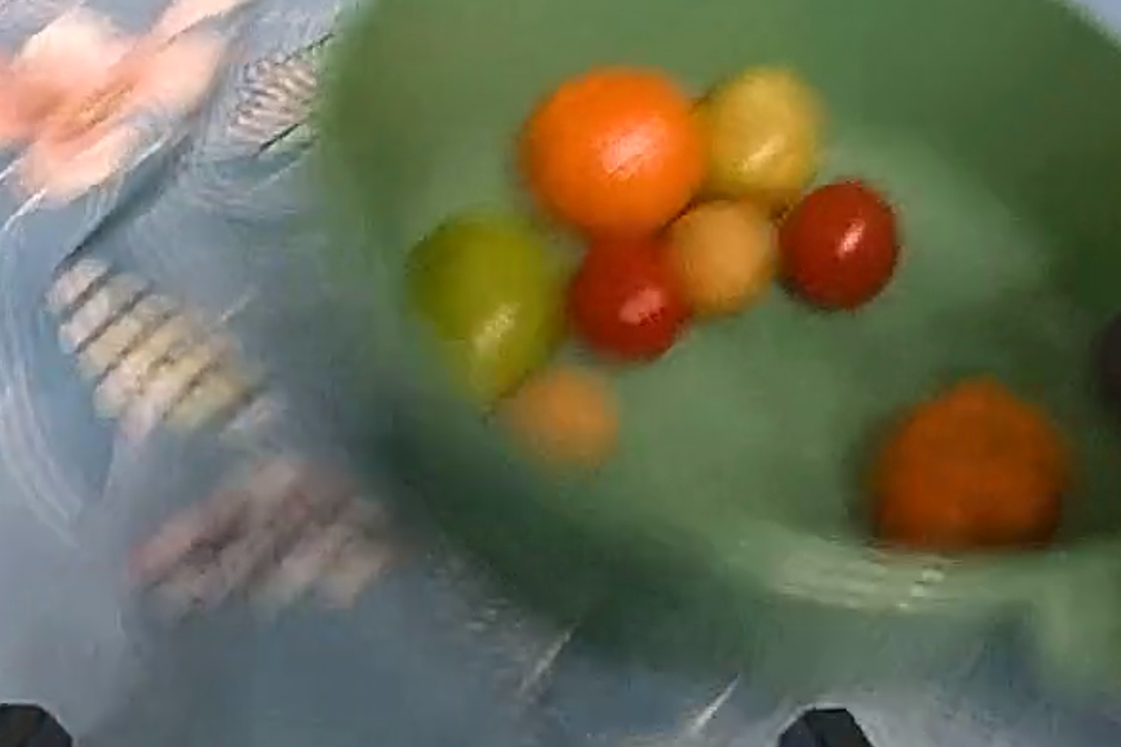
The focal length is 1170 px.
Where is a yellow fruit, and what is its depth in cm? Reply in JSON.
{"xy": [725, 241], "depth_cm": 26.7}
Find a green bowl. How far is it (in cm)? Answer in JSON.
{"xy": [1055, 189], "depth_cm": 26.5}
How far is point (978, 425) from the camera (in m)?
0.22
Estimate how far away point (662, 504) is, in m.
0.16
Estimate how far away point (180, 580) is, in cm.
22.3
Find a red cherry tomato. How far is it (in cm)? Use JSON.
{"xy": [841, 241], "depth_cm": 26.0}
